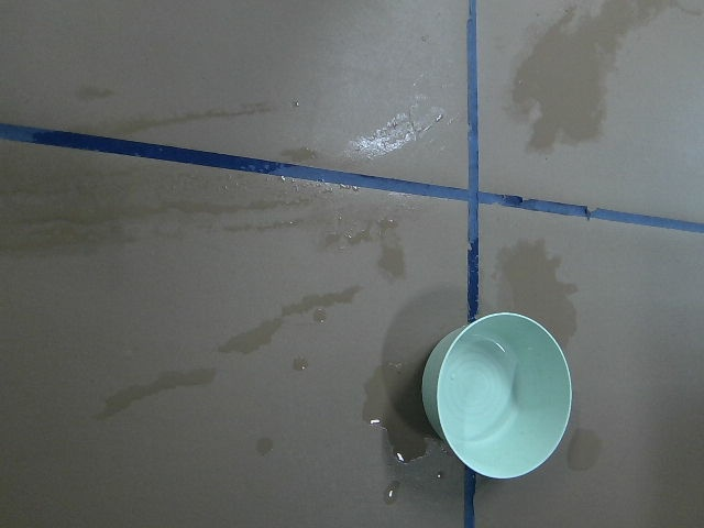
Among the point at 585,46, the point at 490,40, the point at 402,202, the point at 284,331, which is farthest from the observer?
the point at 585,46

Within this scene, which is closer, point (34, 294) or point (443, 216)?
point (34, 294)

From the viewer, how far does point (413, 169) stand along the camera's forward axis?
41.6cm

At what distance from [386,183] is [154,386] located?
0.225 meters

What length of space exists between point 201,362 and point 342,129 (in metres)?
0.202

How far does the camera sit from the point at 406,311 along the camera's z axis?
403mm

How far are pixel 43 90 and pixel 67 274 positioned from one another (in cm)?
11.9

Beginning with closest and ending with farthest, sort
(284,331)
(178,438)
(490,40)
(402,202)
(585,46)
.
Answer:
(178,438), (284,331), (402,202), (490,40), (585,46)

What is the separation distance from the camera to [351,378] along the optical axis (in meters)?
0.381

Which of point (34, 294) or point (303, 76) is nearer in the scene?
point (34, 294)

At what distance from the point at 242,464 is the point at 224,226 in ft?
0.538

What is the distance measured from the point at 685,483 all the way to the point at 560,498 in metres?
0.154

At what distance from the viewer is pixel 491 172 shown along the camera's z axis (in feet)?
1.455

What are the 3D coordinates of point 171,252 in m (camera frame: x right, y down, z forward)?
(-0.122, -0.010, 0.344)

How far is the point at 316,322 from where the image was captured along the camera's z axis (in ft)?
1.232

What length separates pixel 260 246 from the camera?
1.200 ft

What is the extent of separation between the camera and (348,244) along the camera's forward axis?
15.36 inches

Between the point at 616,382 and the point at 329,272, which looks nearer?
the point at 329,272

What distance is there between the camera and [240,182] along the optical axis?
36.5 cm

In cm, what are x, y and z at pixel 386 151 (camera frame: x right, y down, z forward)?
(2.7, -9.3, 40.9)

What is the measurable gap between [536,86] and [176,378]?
396mm

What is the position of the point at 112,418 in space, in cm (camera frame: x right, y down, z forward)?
(-15.1, 9.6, 32.2)

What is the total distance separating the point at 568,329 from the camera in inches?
18.02
